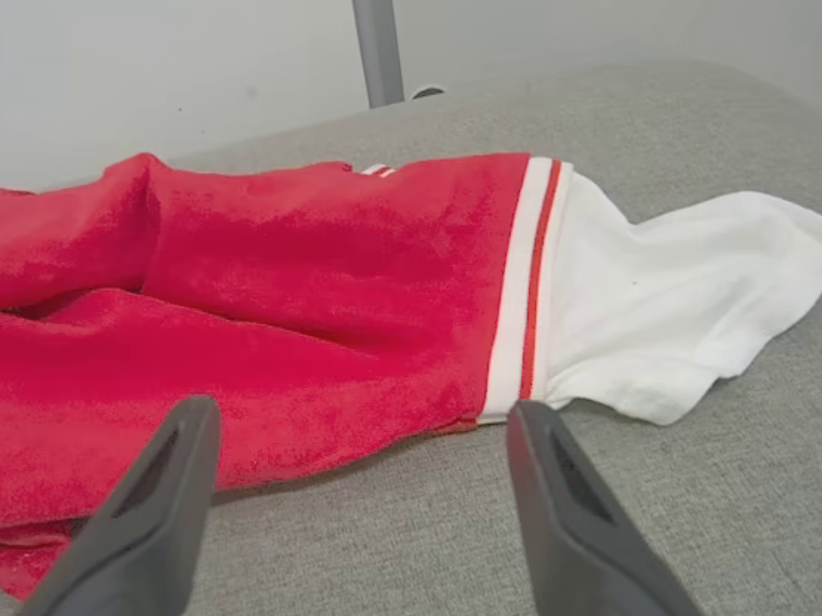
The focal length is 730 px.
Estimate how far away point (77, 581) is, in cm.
7.4
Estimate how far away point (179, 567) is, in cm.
8.5
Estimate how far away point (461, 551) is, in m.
0.213
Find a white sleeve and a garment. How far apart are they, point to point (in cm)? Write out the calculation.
White sleeve: at (682, 288), depth ≈ 25.9 cm
Garment: at (378, 298), depth ≈ 25.8 cm
Difference in the image plane ≈ 10.8 cm
Depth difference = 25.9 − 25.8 = 0.1 cm
Straight-line distance = √(difference in the image plane² + depth difference²) = √(10.8² + 0.1²) = 10.8 cm
